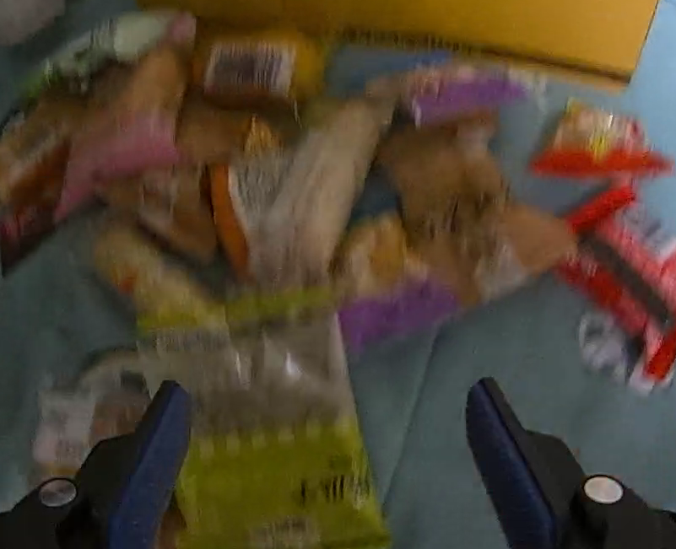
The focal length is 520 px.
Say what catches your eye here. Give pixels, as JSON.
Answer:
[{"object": "green-and-clear packet", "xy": [271, 430]}]

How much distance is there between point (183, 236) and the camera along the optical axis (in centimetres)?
22.2

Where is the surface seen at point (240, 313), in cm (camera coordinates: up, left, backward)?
(-1.4, 3.6, -18.9)

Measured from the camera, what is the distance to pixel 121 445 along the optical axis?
0.091 meters

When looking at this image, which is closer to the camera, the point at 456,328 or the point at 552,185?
the point at 456,328

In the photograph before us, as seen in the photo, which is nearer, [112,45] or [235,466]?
[235,466]

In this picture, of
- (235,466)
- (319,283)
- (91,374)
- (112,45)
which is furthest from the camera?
(112,45)

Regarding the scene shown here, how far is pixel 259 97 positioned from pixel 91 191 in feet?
0.317

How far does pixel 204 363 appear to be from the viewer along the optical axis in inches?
7.16

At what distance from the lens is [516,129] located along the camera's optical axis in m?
0.253

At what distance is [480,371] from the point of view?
20.0 cm

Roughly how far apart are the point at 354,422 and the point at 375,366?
0.034m

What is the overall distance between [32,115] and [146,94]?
0.114m

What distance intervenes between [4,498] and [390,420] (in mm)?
183

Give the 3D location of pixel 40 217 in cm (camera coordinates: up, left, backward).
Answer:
(3.1, 16.6, -25.6)

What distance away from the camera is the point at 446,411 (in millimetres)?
194

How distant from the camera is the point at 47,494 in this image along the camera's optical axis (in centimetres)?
7.1

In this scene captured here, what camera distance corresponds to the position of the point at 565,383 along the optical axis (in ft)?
0.629
